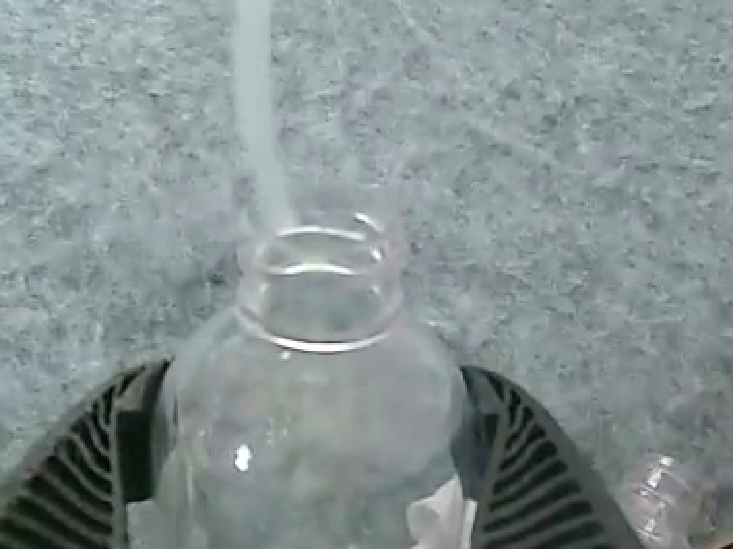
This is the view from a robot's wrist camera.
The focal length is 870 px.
Which is closer to the camera if you compare the spot at 691,505 and the spot at 605,231?
Answer:
the spot at 691,505
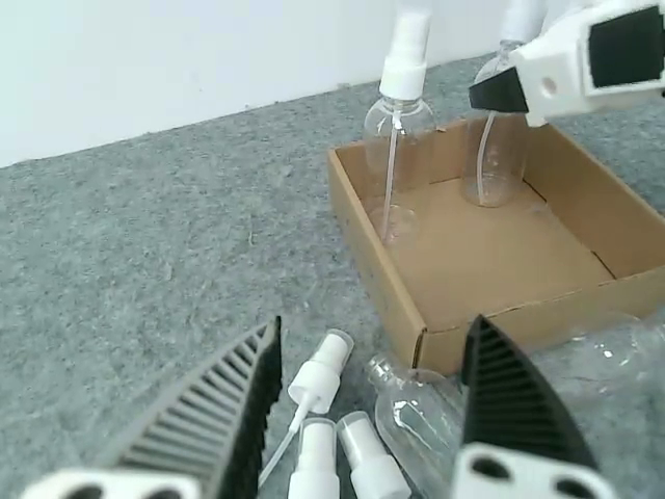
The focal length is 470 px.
Which is closer to the camera if you compare the uncapped bottle at 416,416 and the cardboard box at 499,250?
Answer:
the uncapped bottle
